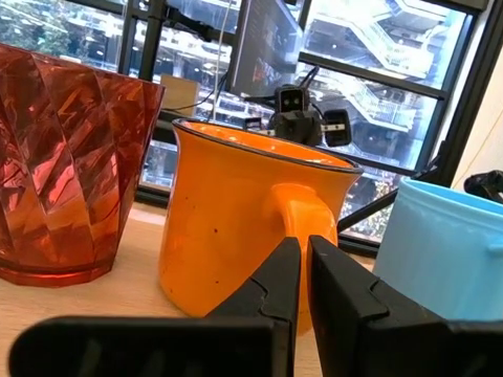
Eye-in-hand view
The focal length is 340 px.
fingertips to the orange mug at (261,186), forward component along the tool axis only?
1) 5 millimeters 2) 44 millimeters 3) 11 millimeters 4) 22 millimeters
2) 44 millimeters
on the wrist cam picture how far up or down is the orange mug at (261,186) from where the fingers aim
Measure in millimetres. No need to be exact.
Up: 7 millimeters
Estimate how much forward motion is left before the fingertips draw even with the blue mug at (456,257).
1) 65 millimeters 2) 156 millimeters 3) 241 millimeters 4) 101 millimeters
1) 65 millimeters
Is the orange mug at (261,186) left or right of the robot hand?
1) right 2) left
2) left
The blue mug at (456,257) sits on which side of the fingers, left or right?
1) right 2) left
1) right
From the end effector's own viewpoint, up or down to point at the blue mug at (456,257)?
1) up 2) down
2) down
